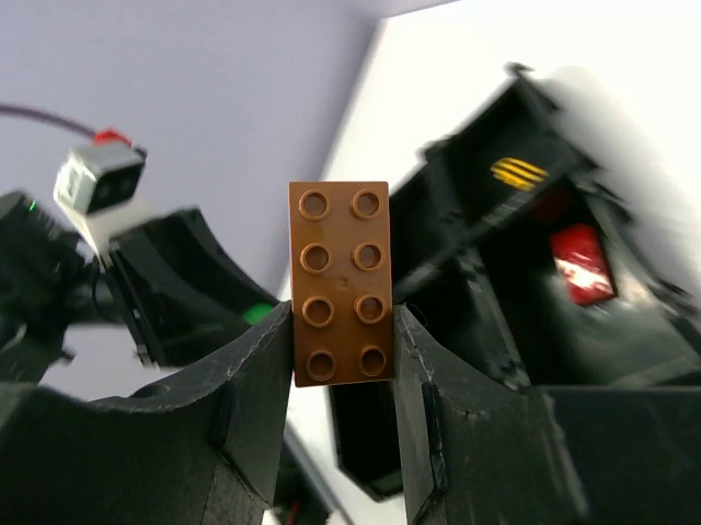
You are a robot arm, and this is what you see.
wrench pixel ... wrench not visible
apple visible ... no
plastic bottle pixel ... not in the image
